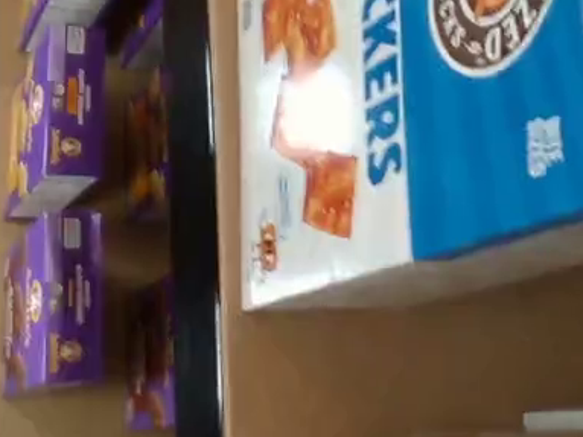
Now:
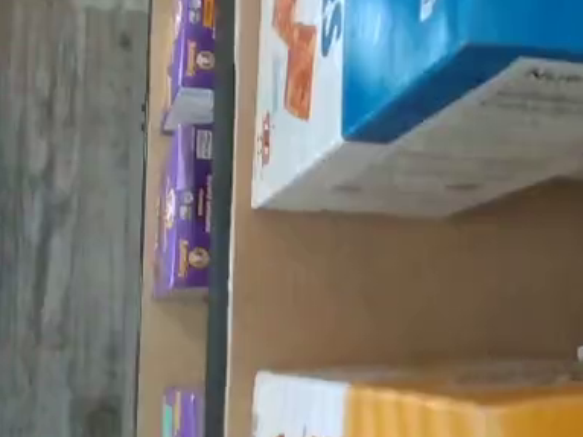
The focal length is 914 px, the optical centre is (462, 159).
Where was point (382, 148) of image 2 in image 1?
[442, 264]
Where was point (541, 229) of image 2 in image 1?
[486, 310]
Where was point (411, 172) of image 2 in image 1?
[435, 277]
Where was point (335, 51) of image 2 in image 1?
[394, 182]
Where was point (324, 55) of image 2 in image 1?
[375, 184]
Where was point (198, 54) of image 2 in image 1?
[63, 140]
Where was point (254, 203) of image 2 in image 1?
[248, 305]
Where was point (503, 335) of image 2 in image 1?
[462, 409]
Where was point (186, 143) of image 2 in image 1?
[52, 233]
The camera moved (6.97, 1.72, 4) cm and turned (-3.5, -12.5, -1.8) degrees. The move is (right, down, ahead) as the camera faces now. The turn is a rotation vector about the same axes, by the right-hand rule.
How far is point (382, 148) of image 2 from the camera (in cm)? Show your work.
Match in image 1: (442, 264)
Lens distortion: small
Without the rotation = (442, 264) rotated by (3.5, 12.5, 1.8) degrees = (641, 211)
Parallax in x = 641 - 382 = 259 px
Pixels from centre = 641 - 462 = 179 px
Depth = (focal length * move right - pixels from centre * move ahead) / parallax = (914 * 6.97 - 179 * 4) / 259 = (6370.58 - 716) / 259 = 5654.58 / 259 = 21.8 cm
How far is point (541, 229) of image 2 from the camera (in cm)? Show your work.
Match in image 1: (486, 310)
Lens distortion: small
Without the rotation = (486, 310) rotated by (3.5, 12.5, 1.8) degrees = (685, 260)
Parallax in x = 685 - 541 = 144 px
Pixels from centre = 685 - 462 = 223 px
Depth = (focal length * move right - pixels from centre * move ahead) / parallax = (914 * 6.97 - 223 * 4) / 144 = (6370.58 - 892) / 144 = 5478.58 / 144 = 38.0 cm
